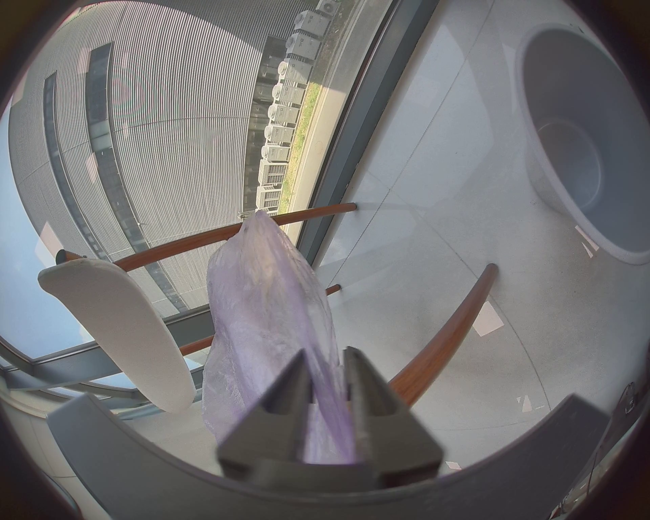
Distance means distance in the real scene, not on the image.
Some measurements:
range the point at (440,134) to the point at (347,158)	25.1 cm
nearer of the point at (440,134) and the point at (393,220)	the point at (440,134)
more distant of the point at (347,158) / the point at (455,233)	the point at (347,158)
depth at the point at (354,242)	59.2 cm
the point at (379,312) distance from viewpoint	57.7 cm
the point at (471,295) distance to camera	20.8 cm
3D dist the point at (471,295) to the point at (379,312)	39.2 cm
